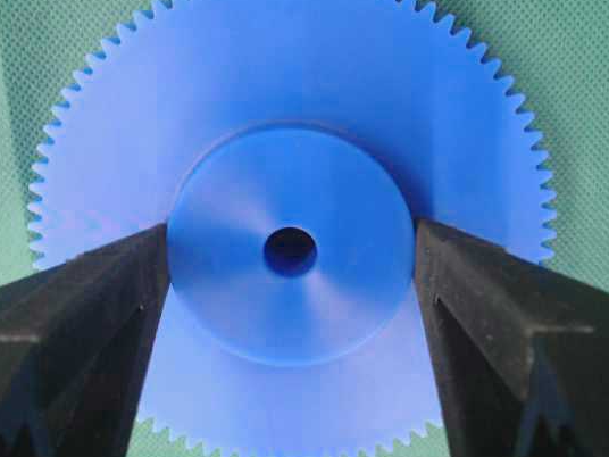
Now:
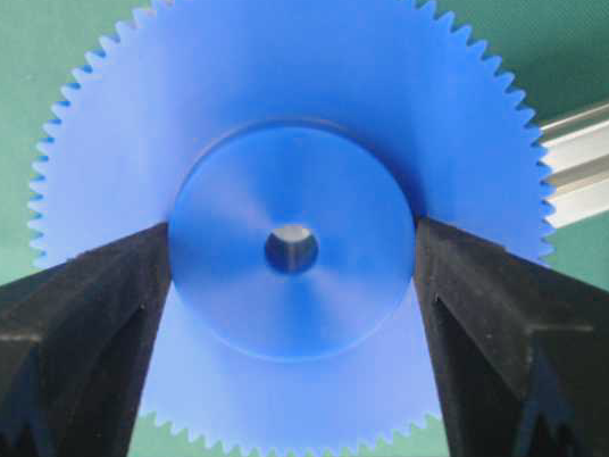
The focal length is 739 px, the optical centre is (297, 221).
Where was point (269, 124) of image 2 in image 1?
moved
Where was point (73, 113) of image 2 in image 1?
moved
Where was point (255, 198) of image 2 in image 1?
moved
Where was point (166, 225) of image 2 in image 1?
moved
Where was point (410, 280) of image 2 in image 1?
moved
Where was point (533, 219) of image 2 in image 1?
moved
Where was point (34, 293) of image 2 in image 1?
on the gripper
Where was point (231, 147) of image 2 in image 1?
moved
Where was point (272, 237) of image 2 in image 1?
moved
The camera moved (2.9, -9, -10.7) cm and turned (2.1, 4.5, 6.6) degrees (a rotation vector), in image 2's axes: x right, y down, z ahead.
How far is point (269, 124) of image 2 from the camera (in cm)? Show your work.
Match in image 1: it moved, so can't triangulate
Estimated depth ≈ 15.2 cm
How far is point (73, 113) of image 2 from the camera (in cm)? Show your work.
Match in image 1: it moved, so can't triangulate
Estimated depth ≈ 15.7 cm
